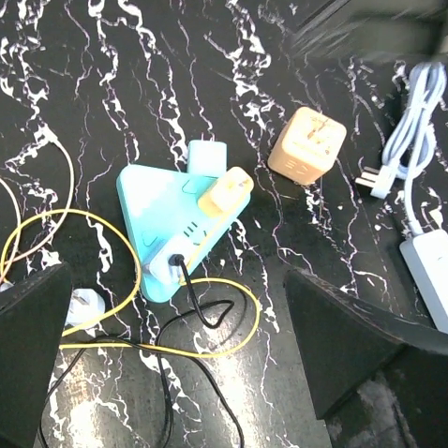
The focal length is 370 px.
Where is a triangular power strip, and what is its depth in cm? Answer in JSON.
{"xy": [157, 197], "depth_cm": 35.6}
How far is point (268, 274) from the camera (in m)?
0.393
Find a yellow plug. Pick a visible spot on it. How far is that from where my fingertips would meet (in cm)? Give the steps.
Where the fingertips would meet: at (180, 274), depth ≈ 14.9 cm
Yellow plug: at (226, 192), depth ≈ 32.9 cm
Forward = object depth − fingertip depth = 32.9 − 14.9 = 18.0 cm
Right of the fingertips ≈ 3.9 cm
Down from the fingertips ≈ -5.0 cm
Straight-line distance = √(forward² + right² + down²) = √(18.0² + 3.9² + (-5.0)²) = 19.1 cm
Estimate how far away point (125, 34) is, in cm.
45.2
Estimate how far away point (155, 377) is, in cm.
35.3
